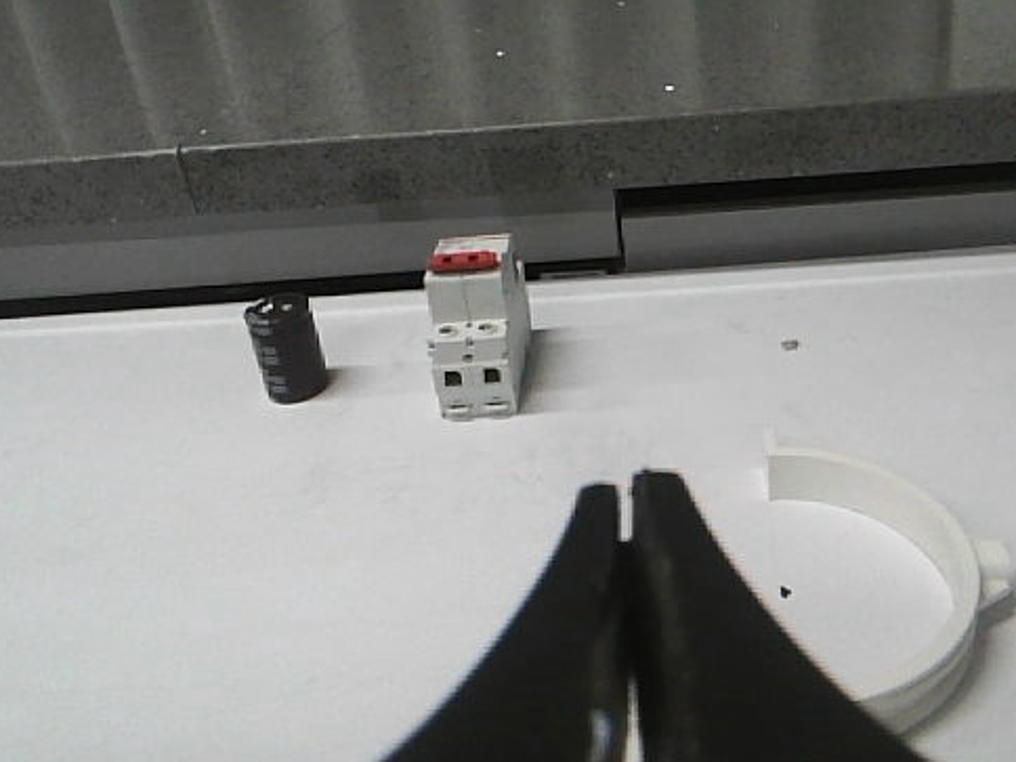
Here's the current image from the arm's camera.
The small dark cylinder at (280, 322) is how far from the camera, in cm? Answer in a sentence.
That's 48.1 cm.

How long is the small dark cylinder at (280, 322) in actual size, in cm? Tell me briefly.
Looks like 5.1 cm.

